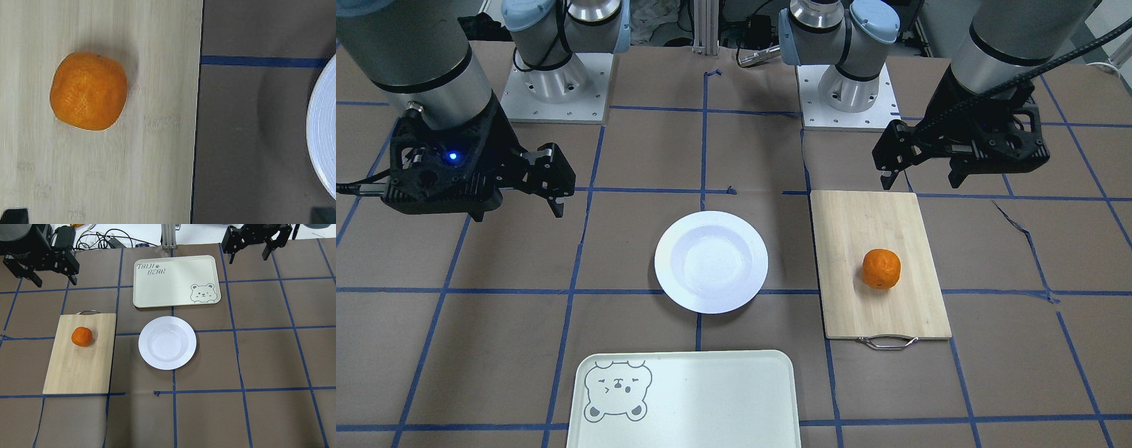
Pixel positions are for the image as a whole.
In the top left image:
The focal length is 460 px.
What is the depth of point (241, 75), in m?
0.489
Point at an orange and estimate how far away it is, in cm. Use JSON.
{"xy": [89, 90], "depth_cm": 41.4}
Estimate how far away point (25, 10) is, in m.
0.479
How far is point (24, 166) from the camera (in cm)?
49.6
